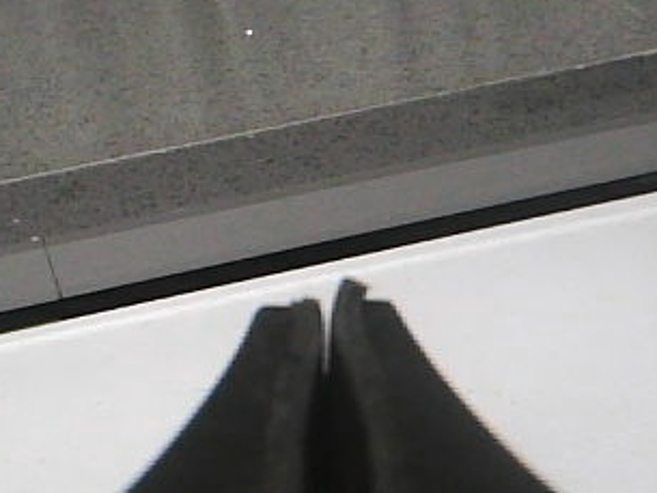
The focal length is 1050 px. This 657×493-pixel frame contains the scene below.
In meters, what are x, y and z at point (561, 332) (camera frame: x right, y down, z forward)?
(0.118, 0.043, 0.546)

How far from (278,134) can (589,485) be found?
24.1 centimetres

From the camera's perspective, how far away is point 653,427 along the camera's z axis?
1.591 feet

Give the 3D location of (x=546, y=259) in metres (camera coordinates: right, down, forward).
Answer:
(0.122, 0.007, 0.600)

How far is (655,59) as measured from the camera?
58.7 centimetres

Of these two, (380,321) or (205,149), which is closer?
(380,321)

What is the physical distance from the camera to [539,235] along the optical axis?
62.1 centimetres

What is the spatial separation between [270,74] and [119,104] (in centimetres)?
9.3

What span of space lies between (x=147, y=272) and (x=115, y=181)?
65 millimetres

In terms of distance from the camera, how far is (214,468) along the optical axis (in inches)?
3.34

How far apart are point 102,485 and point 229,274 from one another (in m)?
0.16

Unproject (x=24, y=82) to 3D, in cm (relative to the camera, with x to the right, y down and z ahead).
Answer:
(-20.0, -10.7, 68.7)

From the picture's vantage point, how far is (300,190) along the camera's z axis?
0.60 meters

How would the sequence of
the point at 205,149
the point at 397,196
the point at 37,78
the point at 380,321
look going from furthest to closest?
1. the point at 37,78
2. the point at 397,196
3. the point at 205,149
4. the point at 380,321

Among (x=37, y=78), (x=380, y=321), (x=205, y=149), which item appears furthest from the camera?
(x=37, y=78)

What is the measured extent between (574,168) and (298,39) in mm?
195

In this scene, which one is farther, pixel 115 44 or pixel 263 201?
pixel 115 44

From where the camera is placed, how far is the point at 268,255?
62.6 cm

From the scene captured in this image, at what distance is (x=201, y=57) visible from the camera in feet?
2.23

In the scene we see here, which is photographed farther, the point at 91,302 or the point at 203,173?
the point at 91,302

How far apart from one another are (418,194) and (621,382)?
0.546 ft

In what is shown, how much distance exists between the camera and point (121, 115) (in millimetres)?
620

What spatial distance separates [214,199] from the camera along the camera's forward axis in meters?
0.59
